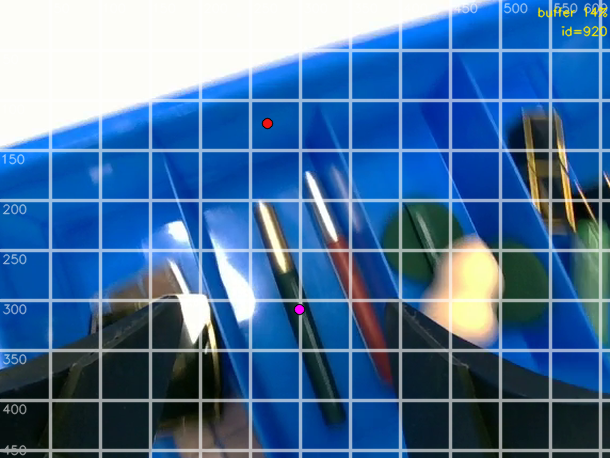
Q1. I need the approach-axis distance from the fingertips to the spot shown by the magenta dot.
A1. about 45 mm

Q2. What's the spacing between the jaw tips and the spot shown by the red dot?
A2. about 113 mm

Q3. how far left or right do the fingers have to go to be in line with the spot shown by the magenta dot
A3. 6 mm to the right

